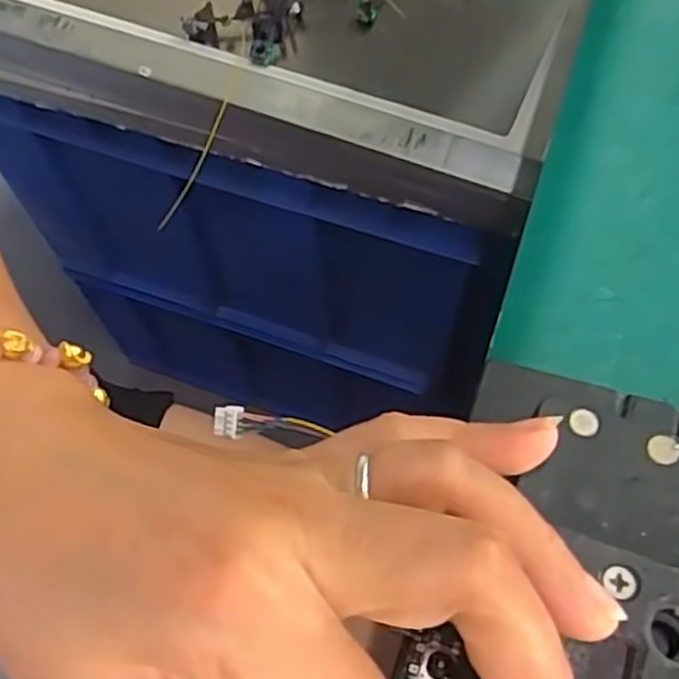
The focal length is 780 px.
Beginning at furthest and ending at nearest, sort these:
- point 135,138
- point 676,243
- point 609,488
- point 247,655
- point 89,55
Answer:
point 135,138, point 89,55, point 676,243, point 609,488, point 247,655

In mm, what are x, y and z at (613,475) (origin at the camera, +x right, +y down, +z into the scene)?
(68, 34, 192)

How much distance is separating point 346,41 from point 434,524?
0.464 meters

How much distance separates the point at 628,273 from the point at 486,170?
220 millimetres

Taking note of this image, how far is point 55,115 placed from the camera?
587 millimetres

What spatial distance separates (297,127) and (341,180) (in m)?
0.051

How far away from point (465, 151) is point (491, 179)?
25mm

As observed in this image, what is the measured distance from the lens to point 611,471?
0.193 m

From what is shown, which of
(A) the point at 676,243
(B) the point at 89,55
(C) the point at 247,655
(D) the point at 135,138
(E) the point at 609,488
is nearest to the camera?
(C) the point at 247,655

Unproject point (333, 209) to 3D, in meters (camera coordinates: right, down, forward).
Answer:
(-0.004, -0.092, 0.561)

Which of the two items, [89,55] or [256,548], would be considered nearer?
[256,548]

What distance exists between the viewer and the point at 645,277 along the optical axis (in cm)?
25.6

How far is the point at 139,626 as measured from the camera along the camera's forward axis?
145 millimetres

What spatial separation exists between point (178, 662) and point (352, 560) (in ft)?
0.125

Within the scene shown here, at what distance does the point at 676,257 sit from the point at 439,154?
0.229m

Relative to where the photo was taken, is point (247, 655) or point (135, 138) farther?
point (135, 138)

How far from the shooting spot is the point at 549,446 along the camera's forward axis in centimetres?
18.8

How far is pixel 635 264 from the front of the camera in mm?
259

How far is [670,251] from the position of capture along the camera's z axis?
0.262m

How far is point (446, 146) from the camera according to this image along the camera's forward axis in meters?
0.471

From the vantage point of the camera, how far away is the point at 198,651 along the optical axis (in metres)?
0.142

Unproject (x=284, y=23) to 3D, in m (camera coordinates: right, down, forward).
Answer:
(-0.038, -0.218, 0.547)
